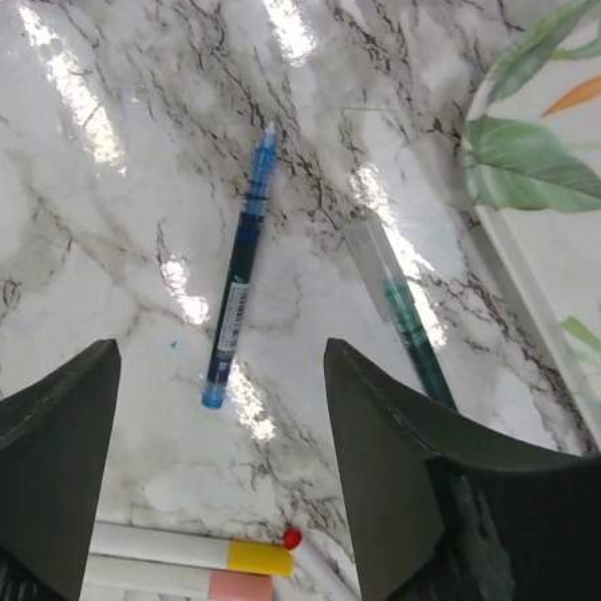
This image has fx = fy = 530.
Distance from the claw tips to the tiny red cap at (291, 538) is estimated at 14.3 cm.
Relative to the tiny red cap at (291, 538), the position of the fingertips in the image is higher.
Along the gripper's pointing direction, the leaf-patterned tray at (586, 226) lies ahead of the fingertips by 6.1 cm.
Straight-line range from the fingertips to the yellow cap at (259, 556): 14.6 cm.
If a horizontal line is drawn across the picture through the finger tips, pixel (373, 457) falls below it.
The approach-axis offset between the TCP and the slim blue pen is 5.5 cm.
